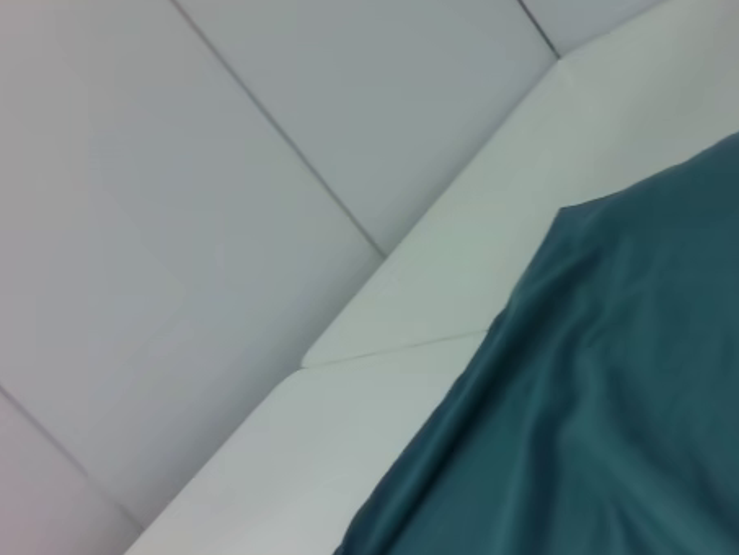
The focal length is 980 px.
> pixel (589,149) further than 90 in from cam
No.
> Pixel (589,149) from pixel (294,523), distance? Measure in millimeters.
Approx. 452 mm.
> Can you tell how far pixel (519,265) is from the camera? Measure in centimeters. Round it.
Approx. 82 cm.
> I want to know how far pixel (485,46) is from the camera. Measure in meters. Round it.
Approx. 1.27 m.
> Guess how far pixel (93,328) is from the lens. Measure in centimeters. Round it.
Approx. 95 cm.
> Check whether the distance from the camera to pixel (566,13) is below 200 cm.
Yes.
